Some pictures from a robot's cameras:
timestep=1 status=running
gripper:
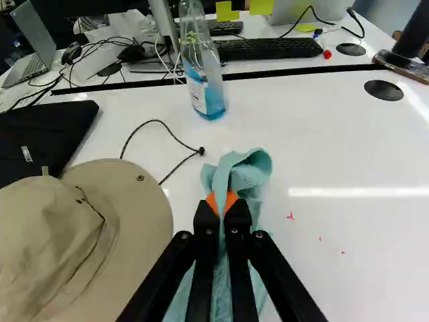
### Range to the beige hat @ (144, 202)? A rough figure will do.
271 mm

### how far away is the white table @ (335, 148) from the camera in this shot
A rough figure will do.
314 mm

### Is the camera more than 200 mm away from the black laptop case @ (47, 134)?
Yes

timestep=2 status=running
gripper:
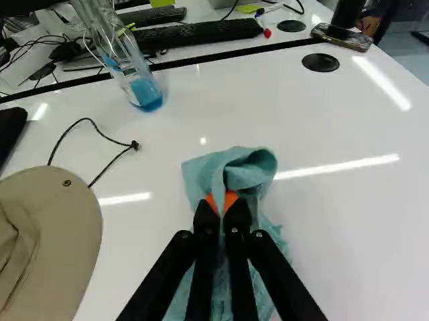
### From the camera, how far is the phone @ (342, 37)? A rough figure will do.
443 mm

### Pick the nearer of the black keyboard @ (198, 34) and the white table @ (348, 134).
The white table

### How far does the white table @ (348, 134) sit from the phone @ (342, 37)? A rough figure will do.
363 mm

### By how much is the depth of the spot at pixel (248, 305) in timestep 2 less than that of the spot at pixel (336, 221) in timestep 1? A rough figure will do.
160 mm

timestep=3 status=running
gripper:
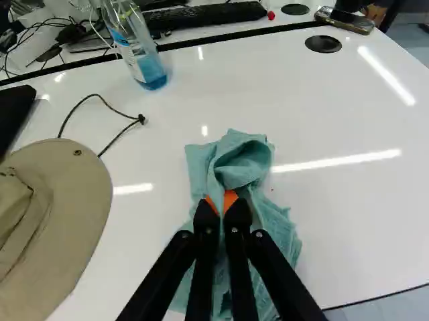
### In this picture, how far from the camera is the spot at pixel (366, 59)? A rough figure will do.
367 mm

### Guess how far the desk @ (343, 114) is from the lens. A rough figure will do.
294 mm

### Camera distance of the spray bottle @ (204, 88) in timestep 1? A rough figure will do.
322 mm

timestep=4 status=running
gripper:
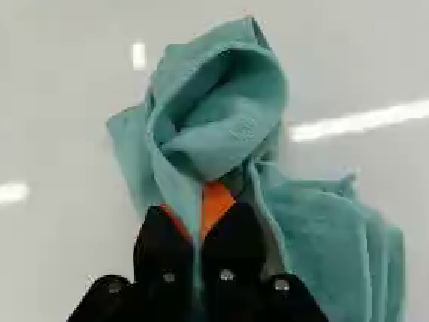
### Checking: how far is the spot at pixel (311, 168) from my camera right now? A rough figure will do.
245 mm

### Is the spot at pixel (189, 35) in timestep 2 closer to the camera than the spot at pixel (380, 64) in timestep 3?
No

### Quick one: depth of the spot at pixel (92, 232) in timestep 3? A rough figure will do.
216 mm

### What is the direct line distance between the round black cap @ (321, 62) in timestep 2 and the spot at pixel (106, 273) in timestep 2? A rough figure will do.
612 mm

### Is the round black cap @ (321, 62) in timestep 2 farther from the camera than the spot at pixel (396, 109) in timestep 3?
Yes

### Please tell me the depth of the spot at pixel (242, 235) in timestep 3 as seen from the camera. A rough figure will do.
125 mm

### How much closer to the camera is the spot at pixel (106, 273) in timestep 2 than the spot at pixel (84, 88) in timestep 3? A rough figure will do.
194 mm

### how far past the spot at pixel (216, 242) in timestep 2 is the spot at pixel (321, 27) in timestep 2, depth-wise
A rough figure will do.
350 mm

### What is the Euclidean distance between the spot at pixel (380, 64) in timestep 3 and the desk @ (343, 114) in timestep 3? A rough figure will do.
208 mm

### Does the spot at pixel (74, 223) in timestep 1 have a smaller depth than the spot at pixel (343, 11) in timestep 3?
Yes

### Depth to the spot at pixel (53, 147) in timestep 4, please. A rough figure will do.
257 mm

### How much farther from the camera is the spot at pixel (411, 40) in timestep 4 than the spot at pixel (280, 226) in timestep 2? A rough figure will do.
69 mm

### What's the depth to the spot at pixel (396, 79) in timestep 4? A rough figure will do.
272 mm

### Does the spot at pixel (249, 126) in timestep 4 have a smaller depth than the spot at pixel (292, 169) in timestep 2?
Yes

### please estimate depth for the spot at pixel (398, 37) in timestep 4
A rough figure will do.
288 mm

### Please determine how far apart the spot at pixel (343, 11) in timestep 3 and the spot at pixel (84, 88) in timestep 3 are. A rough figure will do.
771 mm

